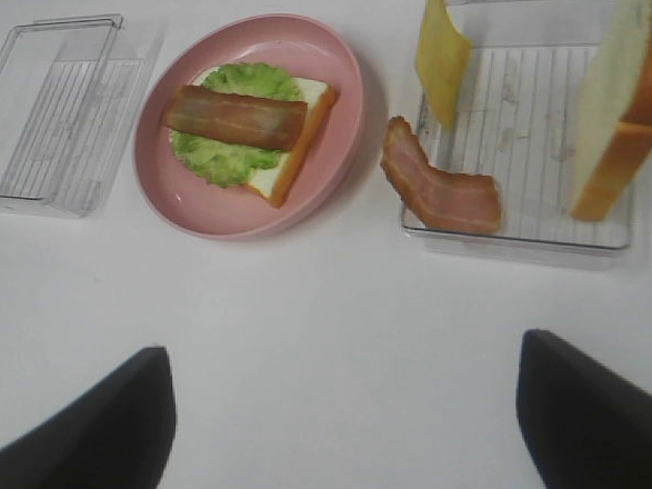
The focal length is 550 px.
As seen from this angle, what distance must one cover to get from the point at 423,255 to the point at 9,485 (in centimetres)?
34.0

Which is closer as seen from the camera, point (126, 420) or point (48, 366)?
point (126, 420)

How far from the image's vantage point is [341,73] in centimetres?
45.6

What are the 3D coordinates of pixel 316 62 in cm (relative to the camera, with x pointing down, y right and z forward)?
(-15.5, -0.8, 47.3)

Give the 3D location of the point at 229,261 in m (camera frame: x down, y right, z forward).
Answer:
(0.014, -0.077, 0.442)

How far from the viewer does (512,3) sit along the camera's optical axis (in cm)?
39.5

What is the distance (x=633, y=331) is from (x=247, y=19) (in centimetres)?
38.7

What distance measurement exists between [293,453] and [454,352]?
4.95 inches

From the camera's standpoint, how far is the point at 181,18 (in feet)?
1.842

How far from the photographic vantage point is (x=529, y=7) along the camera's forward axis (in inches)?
15.48

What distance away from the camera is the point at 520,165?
392 millimetres

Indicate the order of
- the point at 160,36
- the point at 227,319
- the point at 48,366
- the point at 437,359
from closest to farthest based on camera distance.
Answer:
the point at 437,359 → the point at 227,319 → the point at 48,366 → the point at 160,36

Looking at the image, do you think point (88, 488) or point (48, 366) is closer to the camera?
point (88, 488)

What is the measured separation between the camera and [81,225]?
1.663 feet

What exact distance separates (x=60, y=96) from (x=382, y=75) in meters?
0.342

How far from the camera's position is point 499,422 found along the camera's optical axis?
0.339m

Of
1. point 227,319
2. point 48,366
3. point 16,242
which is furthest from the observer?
point 16,242

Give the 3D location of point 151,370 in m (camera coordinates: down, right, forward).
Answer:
(0.024, -0.033, 0.108)

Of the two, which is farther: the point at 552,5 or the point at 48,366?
the point at 48,366

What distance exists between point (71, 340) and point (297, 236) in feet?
0.679

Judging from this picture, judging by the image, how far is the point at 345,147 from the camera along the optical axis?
0.430 metres

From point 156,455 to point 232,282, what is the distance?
0.328 m

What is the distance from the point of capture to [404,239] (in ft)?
1.315
